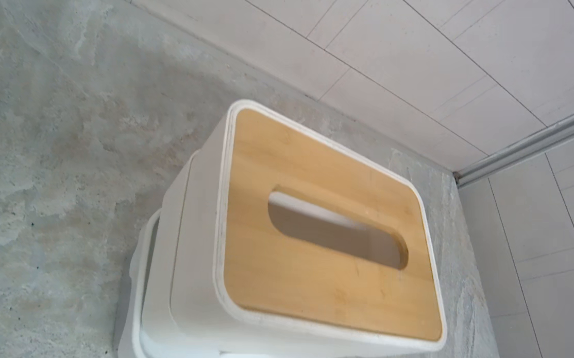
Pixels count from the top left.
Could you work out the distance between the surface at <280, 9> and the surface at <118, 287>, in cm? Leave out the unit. 39.2
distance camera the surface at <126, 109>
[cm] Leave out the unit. 39.1
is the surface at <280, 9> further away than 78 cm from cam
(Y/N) N
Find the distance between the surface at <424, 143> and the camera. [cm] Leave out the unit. 75.6
